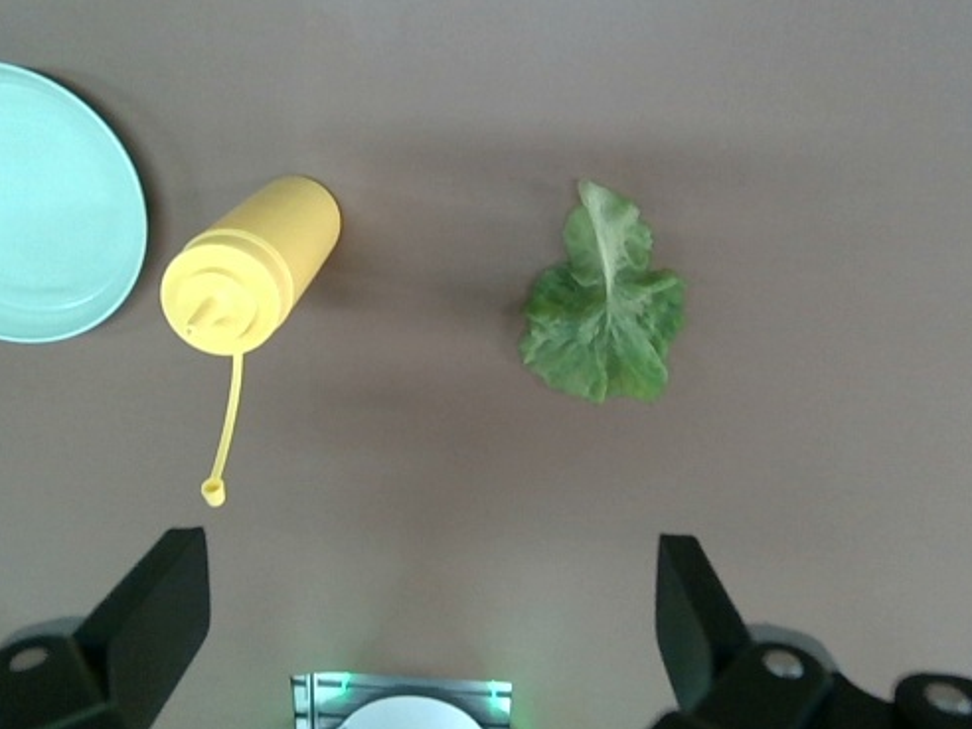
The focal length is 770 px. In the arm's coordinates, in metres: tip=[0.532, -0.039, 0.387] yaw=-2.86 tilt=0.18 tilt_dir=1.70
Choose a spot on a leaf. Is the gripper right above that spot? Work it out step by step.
Leaf: pixel (601, 313)
Spot straight below the gripper: (484, 193)
Error right in the image ~ 0.082 m
Error up in the image ~ -0.083 m
Image right, in the arm's axes = (cos(yaw), sin(yaw)) = (cos(-2.86), sin(-2.86)) = (-0.961, -0.278)
Image up, in the arm's axes = (-sin(yaw), cos(yaw)) = (0.278, -0.961)
Move = error right * image right + error up * image up = 0.082 * (-0.961, -0.278) + (-0.083) * (0.278, -0.961) = (-0.102, 0.057) m
Target = tip + move = (0.532, -0.039) + (-0.102, 0.057) = (0.430, 0.018) m
Length of the move = sqrt((-0.102)**2 + 0.057**2) = 0.117 m
Lined up (within 0.02 m)? 0.117 >= 0.02, so no
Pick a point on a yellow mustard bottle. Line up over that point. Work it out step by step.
Yellow mustard bottle: pixel (238, 279)
Spot straight below the gripper: (484, 193)
Error right in the image ~ -0.119 m
Error up in the image ~ -0.009 m
Image right, in the arm's axes = (cos(yaw), sin(yaw)) = (cos(-2.86), sin(-2.86)) = (-0.961, -0.278)
Image up, in the arm's axes = (-sin(yaw), cos(yaw)) = (0.278, -0.961)
Move = error right * image right + error up * image up = -0.119 * (-0.961, -0.278) + (-0.009) * (0.278, -0.961) = (0.112, 0.042) m
Target = tip + move = (0.532, -0.039) + (0.112, 0.042) = (0.644, 0.003) m
Length of the move = sqrt(0.112**2 + 0.042**2) = 0.120 m
Lined up before moving (within 0.02 m)? 0.120 >= 0.02, so no
